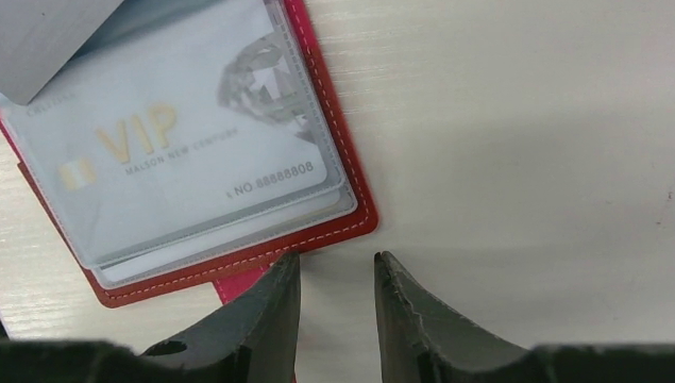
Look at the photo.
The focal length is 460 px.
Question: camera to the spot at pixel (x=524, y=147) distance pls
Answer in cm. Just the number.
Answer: 13.6

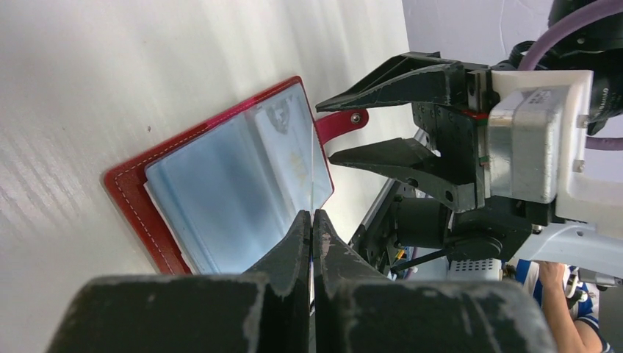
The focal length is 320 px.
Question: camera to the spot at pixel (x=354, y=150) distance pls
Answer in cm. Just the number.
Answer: 27.2

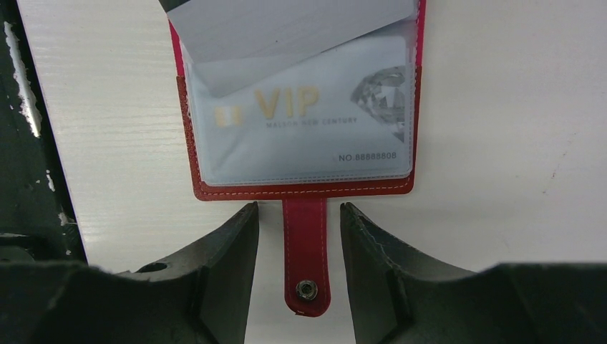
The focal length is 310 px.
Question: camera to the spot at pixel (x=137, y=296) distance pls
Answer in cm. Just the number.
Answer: 4.5

